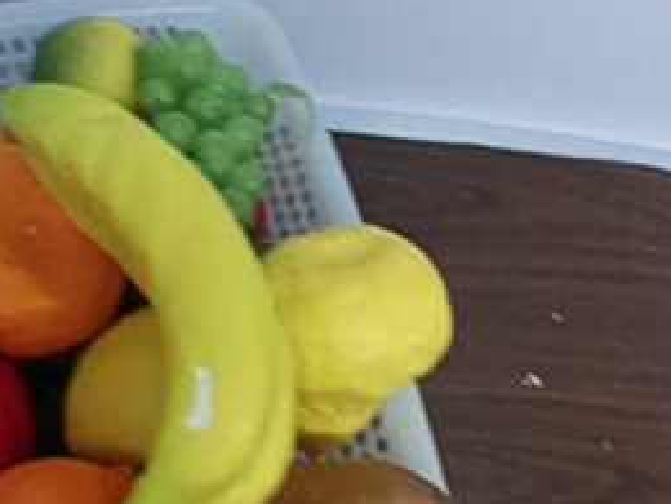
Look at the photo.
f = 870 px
Q1. camera to the surface at 463,52 distance pls
(in metres) Answer in JSON.
A1. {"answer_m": 0.558}

Q2. which one closer to camera, the surface at 584,236 or the surface at 169,474? Answer in JSON.
A2. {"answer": "surface at 169,474"}

Q3. How much distance lies between the surface at 233,148 and the surface at 553,21, point to point? (in metres) Answer in JSON.
A3. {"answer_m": 0.282}

Q4. Tell me the distance between the camera and the surface at 370,107. (in metres) Answer in JSON.
A4. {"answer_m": 0.586}

